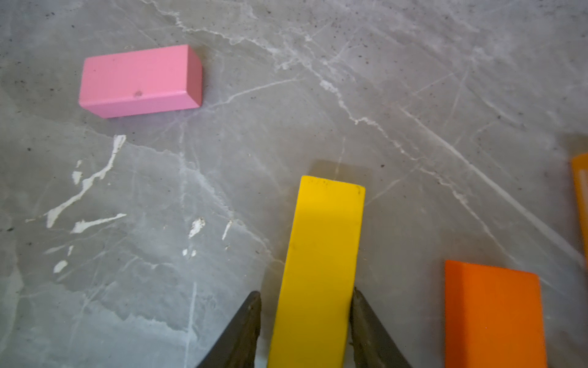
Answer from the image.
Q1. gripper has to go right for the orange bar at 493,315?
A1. yes

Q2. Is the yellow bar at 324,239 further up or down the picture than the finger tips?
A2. up

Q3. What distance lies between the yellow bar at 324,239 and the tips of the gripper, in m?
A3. 0.033 metres

